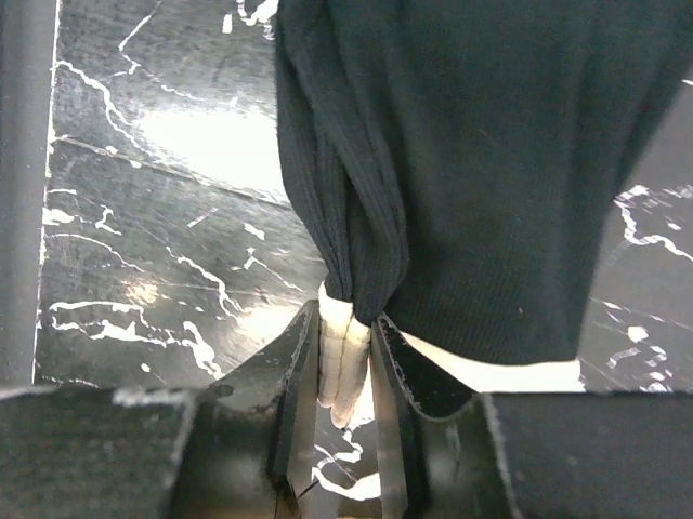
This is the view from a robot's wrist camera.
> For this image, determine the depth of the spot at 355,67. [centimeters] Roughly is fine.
I'd estimate 13 centimeters.
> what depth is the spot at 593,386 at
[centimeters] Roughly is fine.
19 centimeters from the camera.
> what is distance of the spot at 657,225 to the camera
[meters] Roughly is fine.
0.16 meters from the camera.
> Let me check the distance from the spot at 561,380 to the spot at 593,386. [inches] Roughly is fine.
Around 1 inch.
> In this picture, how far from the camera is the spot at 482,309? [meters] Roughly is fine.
I'd say 0.15 meters.
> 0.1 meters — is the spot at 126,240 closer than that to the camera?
no
